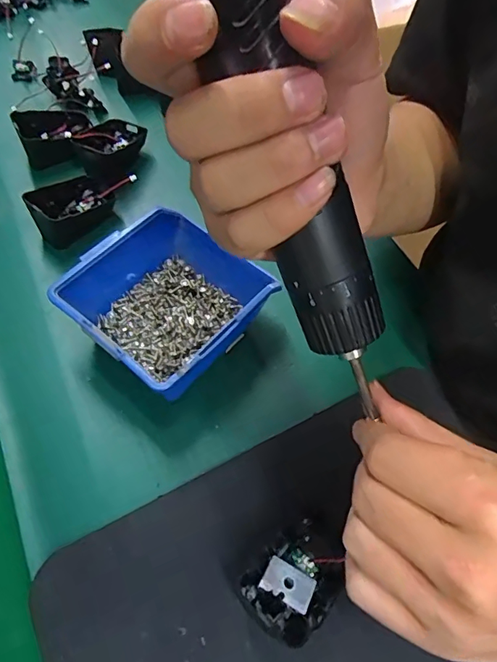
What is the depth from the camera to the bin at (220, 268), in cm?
34.0
